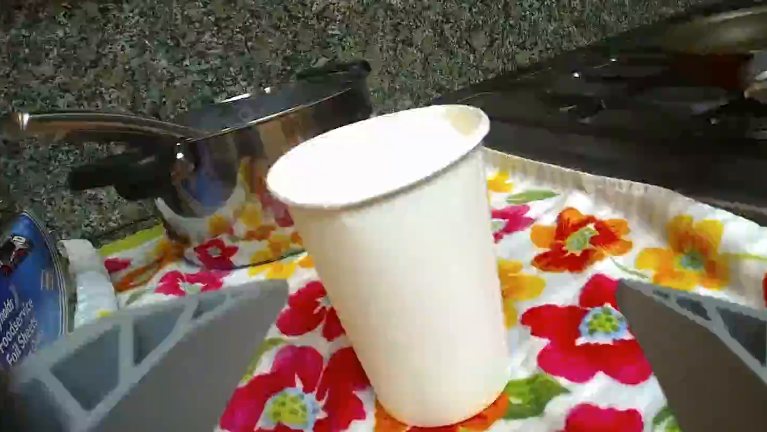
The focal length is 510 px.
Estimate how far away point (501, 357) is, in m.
0.20
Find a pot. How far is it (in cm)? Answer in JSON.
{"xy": [203, 166], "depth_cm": 33.3}
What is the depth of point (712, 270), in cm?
23.6
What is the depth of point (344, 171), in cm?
20.5
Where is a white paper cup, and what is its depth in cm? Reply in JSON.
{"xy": [386, 195], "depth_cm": 14.8}
